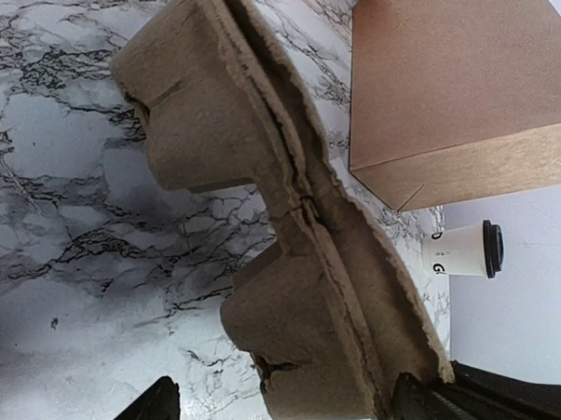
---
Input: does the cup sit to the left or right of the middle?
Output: right
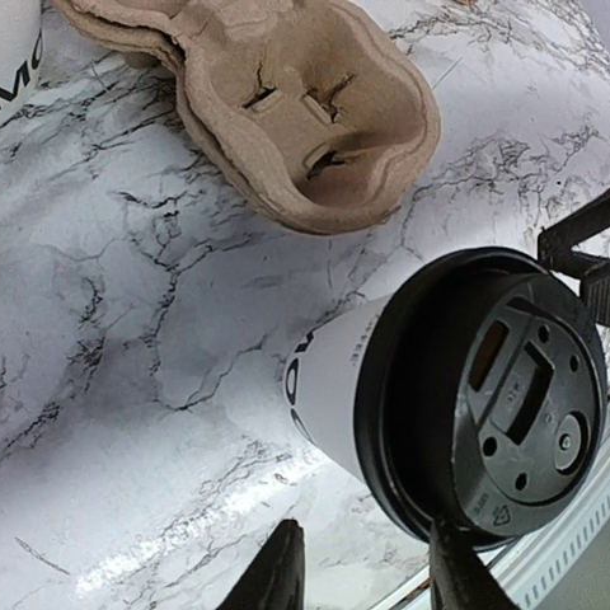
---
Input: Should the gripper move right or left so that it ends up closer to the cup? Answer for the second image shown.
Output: right
